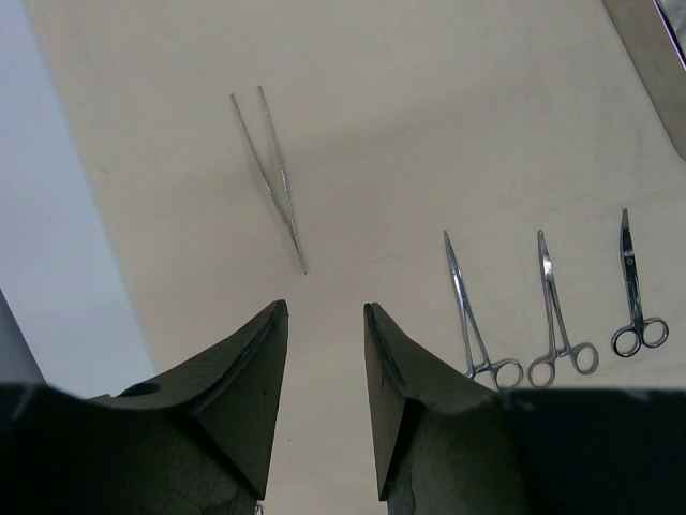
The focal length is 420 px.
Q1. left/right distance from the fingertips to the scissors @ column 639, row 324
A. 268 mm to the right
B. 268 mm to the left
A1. A.

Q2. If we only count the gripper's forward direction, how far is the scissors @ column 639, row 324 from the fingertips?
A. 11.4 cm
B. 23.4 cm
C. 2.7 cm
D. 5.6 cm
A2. A.

